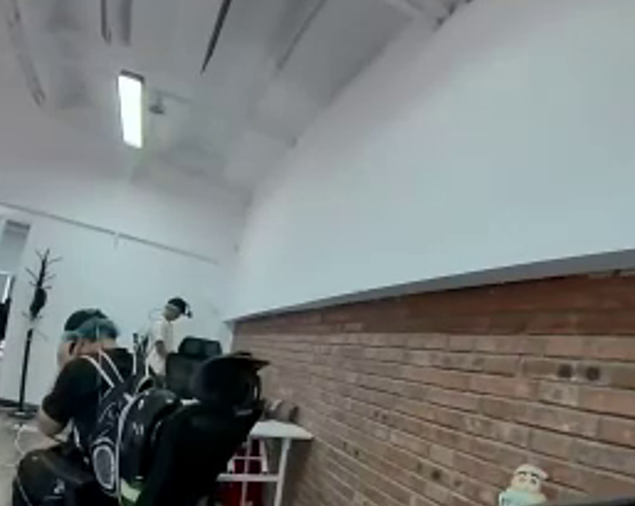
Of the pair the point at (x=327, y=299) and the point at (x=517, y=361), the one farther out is the point at (x=327, y=299).
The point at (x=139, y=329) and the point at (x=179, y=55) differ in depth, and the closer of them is the point at (x=179, y=55).
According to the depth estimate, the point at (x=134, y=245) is 4.68 m from the camera.
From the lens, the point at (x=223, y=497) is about 2.51 m away.
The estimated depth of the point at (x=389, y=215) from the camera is 1.47 m.
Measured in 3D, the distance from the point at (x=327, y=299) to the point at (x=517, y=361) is 1.12 m.
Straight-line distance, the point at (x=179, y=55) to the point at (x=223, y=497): 3.11 m.
